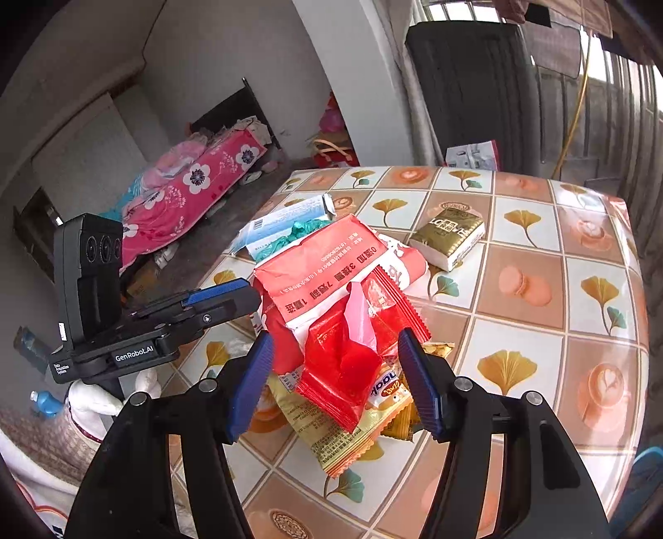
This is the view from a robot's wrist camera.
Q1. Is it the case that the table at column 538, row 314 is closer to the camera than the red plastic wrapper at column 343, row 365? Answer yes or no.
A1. no

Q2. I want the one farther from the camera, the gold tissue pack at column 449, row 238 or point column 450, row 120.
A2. point column 450, row 120

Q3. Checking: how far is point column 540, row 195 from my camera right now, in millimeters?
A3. 263 mm

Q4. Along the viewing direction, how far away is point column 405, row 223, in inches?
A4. 12.6 in

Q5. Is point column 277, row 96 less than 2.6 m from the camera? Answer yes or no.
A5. yes

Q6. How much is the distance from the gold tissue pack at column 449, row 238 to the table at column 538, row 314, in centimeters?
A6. 11.7 cm

